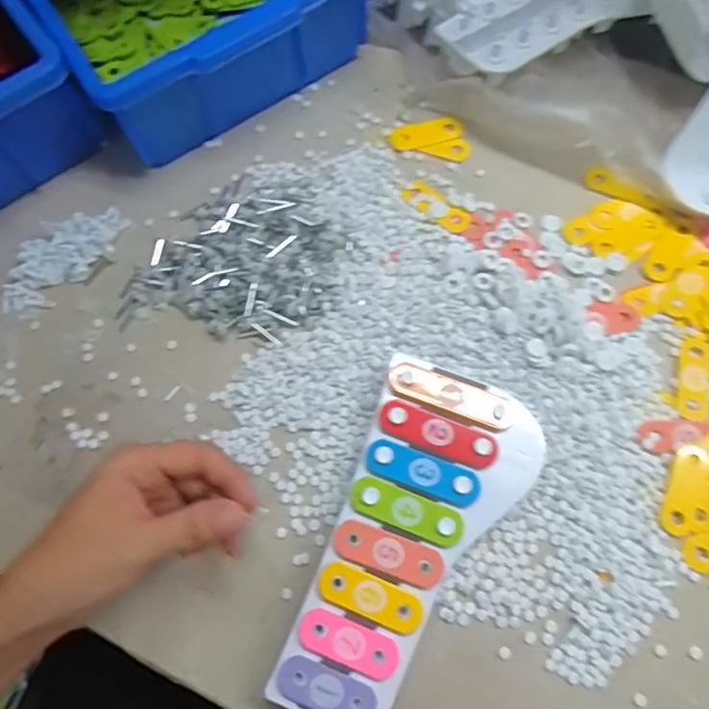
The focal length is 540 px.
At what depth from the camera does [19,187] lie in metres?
0.459

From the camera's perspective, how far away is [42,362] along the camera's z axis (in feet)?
1.371

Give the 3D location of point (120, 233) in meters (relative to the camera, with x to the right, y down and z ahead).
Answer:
(-0.197, -0.102, 0.456)

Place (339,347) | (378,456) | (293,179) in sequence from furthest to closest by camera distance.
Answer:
(293,179) > (339,347) > (378,456)

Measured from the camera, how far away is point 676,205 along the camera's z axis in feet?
1.396

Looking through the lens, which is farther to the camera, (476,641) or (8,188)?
(8,188)

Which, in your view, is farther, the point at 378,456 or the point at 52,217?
the point at 52,217

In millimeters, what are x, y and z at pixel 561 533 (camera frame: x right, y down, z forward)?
(141, 122, 368)

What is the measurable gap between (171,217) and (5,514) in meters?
0.261

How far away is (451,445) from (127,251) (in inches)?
12.09

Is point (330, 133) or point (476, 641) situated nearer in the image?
point (476, 641)

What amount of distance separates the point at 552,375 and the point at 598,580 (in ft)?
0.462

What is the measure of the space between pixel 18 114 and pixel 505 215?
1.254ft

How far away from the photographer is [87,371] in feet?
1.365

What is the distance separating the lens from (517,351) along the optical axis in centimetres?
40.2

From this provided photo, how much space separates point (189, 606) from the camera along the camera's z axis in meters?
0.358

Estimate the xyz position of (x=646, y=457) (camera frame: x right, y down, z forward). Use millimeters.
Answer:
(207, 73, 384)

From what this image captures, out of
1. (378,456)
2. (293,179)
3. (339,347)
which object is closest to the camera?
(378,456)

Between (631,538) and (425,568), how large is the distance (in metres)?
0.148

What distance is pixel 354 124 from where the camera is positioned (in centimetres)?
48.3

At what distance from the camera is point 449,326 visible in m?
0.415

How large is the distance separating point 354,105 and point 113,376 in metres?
0.314

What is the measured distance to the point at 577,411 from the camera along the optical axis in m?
0.391
